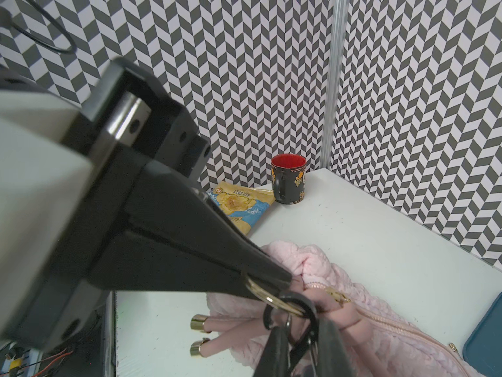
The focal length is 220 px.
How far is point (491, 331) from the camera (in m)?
0.371
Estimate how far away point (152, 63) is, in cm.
47.5
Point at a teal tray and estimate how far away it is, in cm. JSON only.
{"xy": [493, 353], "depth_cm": 34.1}
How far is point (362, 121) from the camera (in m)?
0.665
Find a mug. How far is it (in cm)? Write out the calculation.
Position in the image: (286, 193)
Opposite edges: (272, 178), (304, 178)
Size in pixels = 304 - 272 = 32 px
Real size ≈ 8.8 cm
Depth = focal length · real size / size in pixels = 220 · 8.8 / 32 = 60.5 cm
